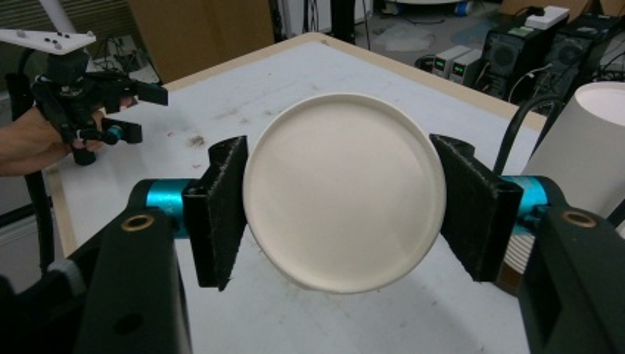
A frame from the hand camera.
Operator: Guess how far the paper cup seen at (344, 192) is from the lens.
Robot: About 9.3 cm.
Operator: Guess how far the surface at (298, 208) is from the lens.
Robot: About 9.3 cm.
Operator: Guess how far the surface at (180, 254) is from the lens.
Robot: About 30.9 cm.
